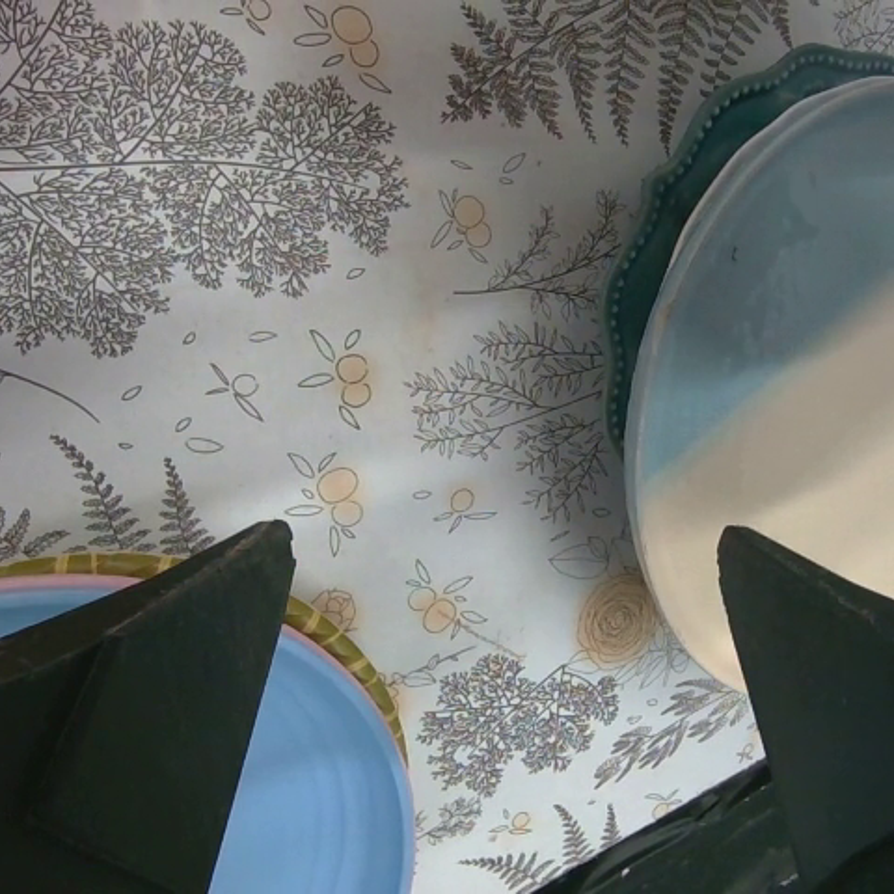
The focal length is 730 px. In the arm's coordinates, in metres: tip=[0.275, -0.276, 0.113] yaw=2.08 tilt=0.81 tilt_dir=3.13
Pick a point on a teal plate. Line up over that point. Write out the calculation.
Teal plate: at (742, 107)
Going straight down, the gripper lands at: (370, 458)
Error right in the picture ≈ 0.116 m
Error up in the picture ≈ 0.109 m
Picture right, in the arm's axes = (cos(yaw), sin(yaw)) = (cos(2.08), sin(2.08)) = (-0.487, 0.873)
Picture up, in the arm's axes = (-sin(yaw), cos(yaw)) = (-0.873, -0.487)
Move = error right × picture right + error up × picture up = 0.116 × (-0.487, 0.873) + 0.109 × (-0.873, -0.487) = (-0.152, 0.048) m
Goal = tip + move = (0.275, -0.276) + (-0.152, 0.048) = (0.123, -0.228) m
Distance to move = √((-0.152)² + 0.048²) = 0.159 m
Lined up before moving (within 0.02 m)? 0.159 ≥ 0.02, so no
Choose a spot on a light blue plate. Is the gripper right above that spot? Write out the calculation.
Light blue plate: at (321, 824)
Going straight down, the gripper lands at: (370, 458)
Error right in the picture ≈ -0.027 m
Error up in the picture ≈ -0.104 m
Picture right, in the arm's axes = (cos(yaw), sin(yaw)) = (cos(2.08), sin(2.08)) = (-0.487, 0.873)
Picture up, in the arm's axes = (-sin(yaw), cos(yaw)) = (-0.873, -0.487)
Move = error right × picture right + error up × picture up = -0.027 × (-0.487, 0.873) + (-0.104) × (-0.873, -0.487) = (0.104, 0.027) m
Goal = tip + move = (0.275, -0.276) + (0.104, 0.027) = (0.379, -0.249) m
Distance to move = √(0.104² + 0.027²) = 0.107 m
Lined up (within 0.02 m)? 0.107 ≥ 0.02, so no
